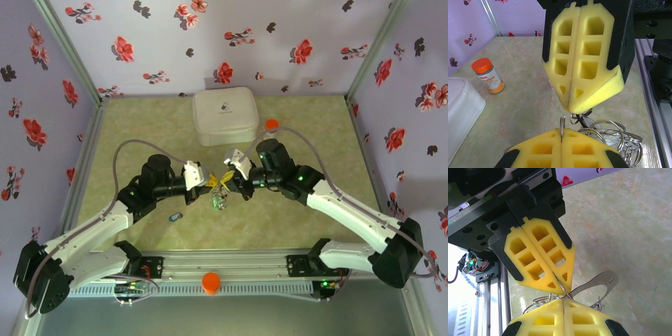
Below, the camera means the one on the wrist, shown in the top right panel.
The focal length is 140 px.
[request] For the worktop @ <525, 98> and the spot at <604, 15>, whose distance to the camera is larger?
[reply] worktop @ <525, 98>
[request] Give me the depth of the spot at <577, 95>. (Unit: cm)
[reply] 8.3
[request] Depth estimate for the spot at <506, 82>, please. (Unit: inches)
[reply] 18.9
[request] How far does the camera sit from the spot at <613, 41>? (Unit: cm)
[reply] 7.0
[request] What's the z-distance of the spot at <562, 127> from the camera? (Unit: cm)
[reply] 8.7
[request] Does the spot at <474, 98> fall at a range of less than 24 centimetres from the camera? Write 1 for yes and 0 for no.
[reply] 0
